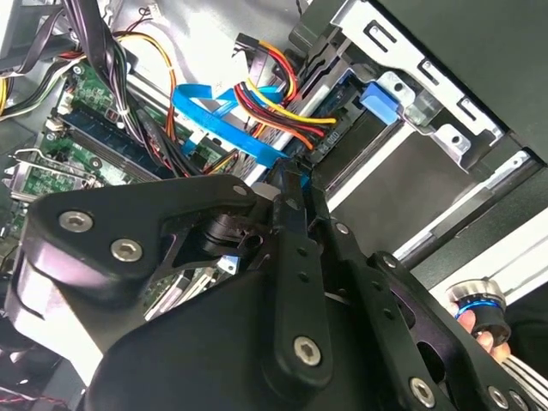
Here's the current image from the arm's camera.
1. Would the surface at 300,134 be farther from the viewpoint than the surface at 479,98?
yes
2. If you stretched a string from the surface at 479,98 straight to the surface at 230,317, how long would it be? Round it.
about 12cm
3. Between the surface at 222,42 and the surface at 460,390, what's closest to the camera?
the surface at 460,390
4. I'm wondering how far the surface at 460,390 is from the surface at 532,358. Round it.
about 75cm
